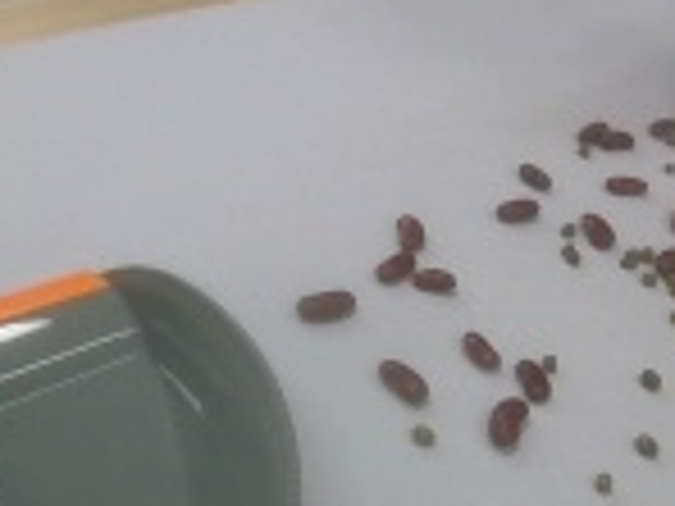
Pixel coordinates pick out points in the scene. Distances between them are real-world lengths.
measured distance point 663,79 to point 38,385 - 324 mm
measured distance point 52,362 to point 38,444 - 27 mm
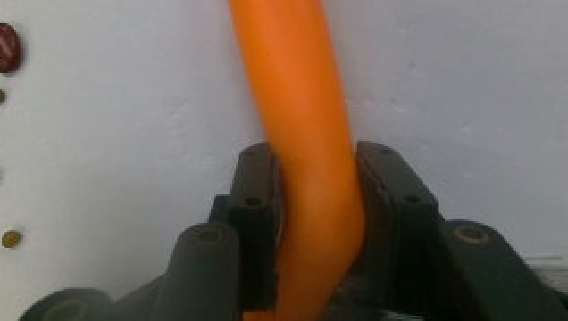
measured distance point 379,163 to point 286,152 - 20 mm
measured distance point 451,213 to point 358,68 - 49 mm
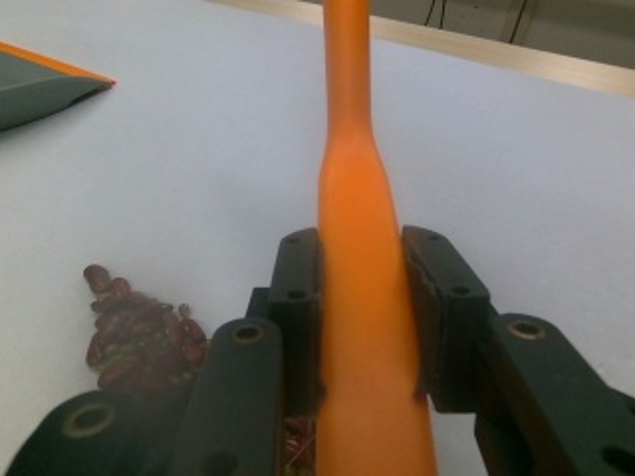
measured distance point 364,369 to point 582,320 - 139 mm
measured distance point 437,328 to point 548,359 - 19 mm
